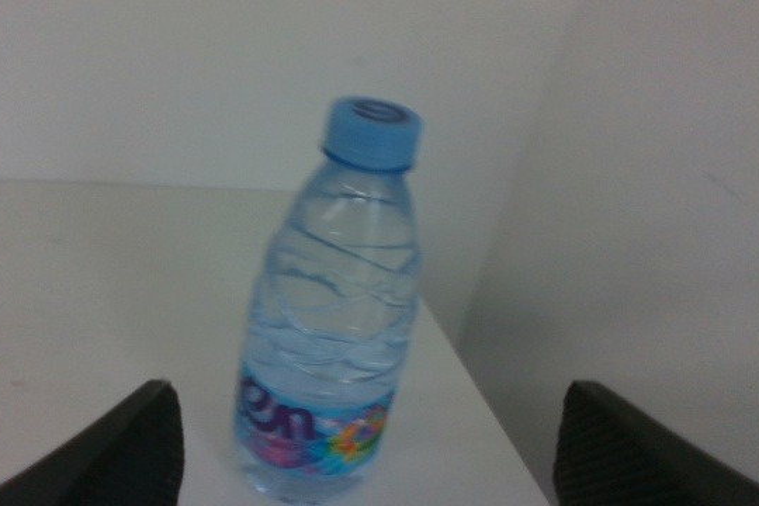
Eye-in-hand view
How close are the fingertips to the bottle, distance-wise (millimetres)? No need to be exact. 102 mm.
